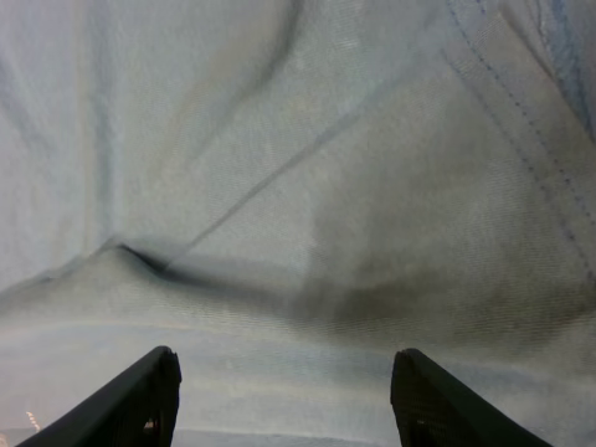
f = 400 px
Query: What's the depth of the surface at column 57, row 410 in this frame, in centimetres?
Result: Close to 30 cm.
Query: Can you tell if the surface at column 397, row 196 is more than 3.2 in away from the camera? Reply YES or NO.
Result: YES
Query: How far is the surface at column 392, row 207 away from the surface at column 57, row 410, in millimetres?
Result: About 303 mm apart.
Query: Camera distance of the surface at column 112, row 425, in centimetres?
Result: Close to 6 cm.
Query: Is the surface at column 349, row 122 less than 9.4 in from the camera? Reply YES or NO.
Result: YES
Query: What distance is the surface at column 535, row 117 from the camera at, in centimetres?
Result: I'd estimate 11 cm.
